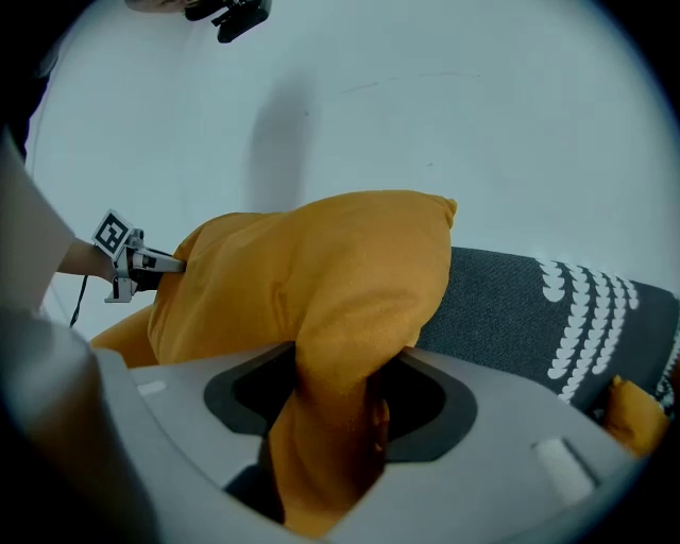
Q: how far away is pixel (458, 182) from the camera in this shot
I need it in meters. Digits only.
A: 0.190
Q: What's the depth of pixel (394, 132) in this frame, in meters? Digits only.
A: 0.205
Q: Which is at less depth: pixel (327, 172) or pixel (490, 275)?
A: pixel (490, 275)
